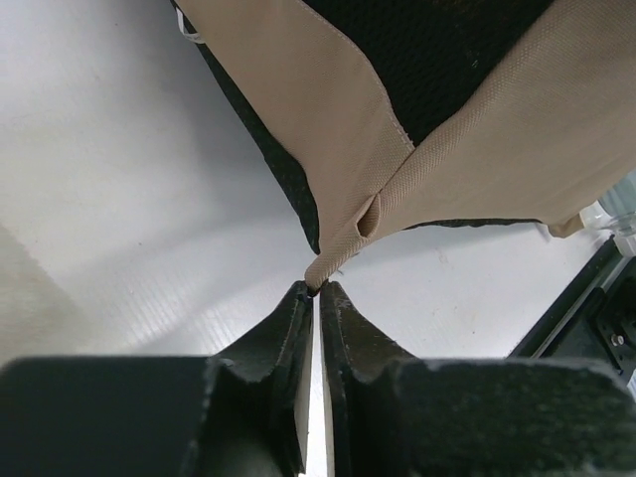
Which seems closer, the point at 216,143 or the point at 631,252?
the point at 216,143

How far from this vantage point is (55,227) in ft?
0.74

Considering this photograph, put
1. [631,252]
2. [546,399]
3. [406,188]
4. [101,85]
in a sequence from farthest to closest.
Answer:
[631,252]
[101,85]
[406,188]
[546,399]

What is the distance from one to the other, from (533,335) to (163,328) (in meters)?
0.35

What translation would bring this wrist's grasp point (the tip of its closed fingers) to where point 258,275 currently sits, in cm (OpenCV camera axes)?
(-3.8, 0.1, 12.4)

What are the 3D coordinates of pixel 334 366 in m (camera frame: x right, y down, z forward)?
(0.004, 0.022, 0.073)

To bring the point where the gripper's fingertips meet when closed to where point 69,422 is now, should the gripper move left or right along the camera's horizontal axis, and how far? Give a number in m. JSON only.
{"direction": "left", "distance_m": 0.018}

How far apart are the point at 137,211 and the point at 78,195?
0.111 feet

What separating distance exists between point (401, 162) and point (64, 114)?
0.23 metres

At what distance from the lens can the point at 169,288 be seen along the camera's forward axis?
0.24 meters

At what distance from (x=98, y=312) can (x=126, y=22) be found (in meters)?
0.20

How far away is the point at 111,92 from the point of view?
0.26m

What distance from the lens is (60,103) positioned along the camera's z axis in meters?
0.24

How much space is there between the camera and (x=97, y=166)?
0.24 meters

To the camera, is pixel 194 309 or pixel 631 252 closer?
pixel 194 309

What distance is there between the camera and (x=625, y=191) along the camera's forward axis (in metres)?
0.45

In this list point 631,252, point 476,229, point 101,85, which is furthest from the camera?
point 631,252

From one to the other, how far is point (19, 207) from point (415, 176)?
0.22 metres

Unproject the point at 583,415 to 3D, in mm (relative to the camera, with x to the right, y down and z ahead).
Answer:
(21, 13, 30)

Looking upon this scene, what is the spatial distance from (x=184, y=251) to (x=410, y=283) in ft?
0.61

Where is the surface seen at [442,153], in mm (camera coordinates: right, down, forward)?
(39, -30, 120)

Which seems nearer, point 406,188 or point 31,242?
point 406,188

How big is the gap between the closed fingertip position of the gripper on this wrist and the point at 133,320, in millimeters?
136

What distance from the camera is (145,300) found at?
0.778 ft

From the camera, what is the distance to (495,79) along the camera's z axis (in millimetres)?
110

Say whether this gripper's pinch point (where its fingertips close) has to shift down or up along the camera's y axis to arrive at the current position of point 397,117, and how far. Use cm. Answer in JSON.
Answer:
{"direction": "up", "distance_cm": 5.8}

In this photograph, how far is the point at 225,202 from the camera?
0.902 ft
